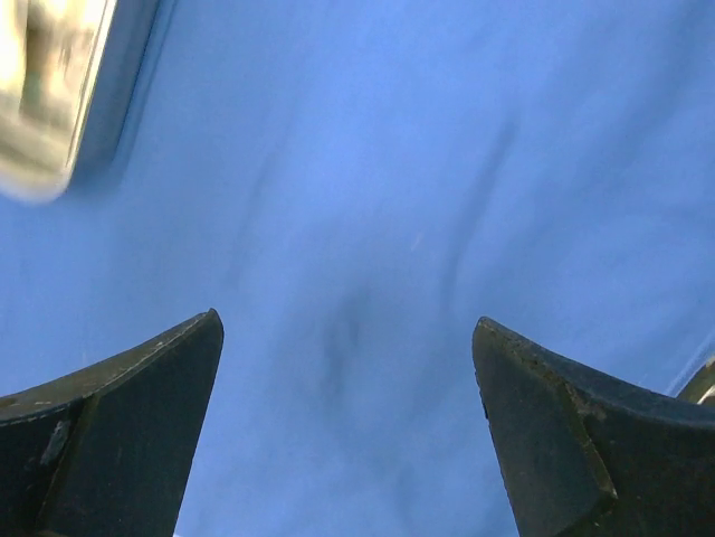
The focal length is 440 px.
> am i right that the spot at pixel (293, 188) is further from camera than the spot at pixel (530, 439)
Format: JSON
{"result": true}
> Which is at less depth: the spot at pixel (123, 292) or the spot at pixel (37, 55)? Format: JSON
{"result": "spot at pixel (37, 55)"}
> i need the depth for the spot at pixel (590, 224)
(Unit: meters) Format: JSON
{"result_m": 0.247}
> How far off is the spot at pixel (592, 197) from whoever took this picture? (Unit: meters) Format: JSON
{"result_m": 0.242}
